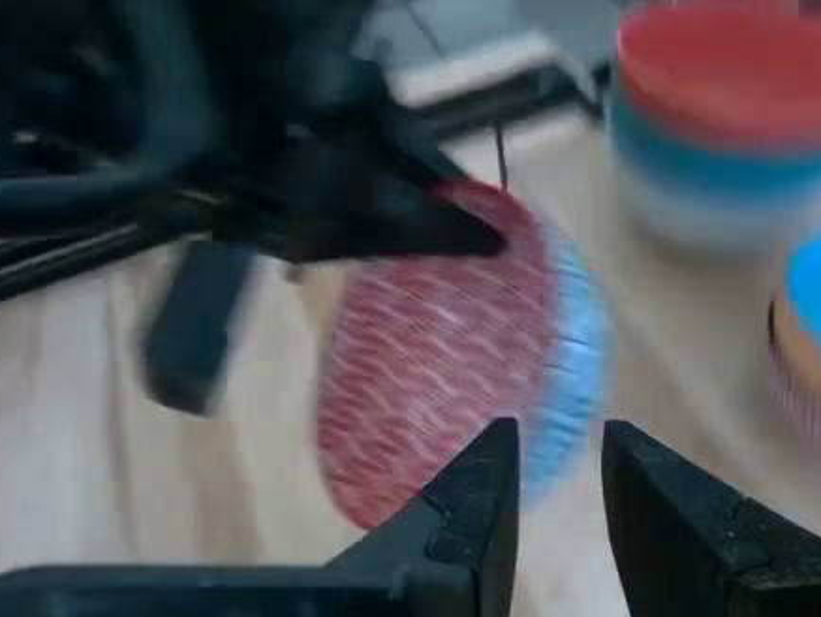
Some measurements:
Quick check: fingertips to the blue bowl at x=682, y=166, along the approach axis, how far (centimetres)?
approximately 27.5 centimetres
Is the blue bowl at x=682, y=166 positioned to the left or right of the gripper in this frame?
right
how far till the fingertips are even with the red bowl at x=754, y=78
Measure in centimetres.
approximately 34.9 centimetres
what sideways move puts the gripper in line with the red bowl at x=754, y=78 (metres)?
right by 0.158 metres
